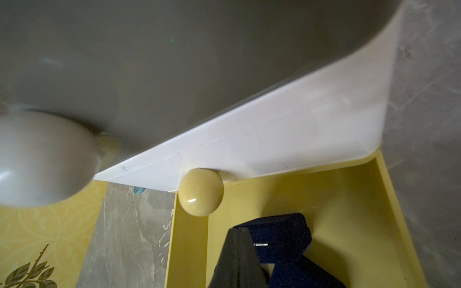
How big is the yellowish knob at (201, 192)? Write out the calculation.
Real size: about 2.8 cm
Edge pixels: (178, 192), (223, 192)
Size in the image = 223 - 178 = 45 px
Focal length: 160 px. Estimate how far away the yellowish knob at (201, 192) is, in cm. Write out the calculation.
Depth = focal length * real size / size in the image = 160 * 2.8 / 45 = 10.0 cm
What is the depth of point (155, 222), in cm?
30.9
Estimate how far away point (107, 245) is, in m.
0.394
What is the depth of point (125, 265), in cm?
32.1
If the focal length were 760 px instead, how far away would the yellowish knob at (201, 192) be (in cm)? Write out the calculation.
Depth = focal length * real size / size in the image = 760 * 2.8 / 45 = 47.3 cm
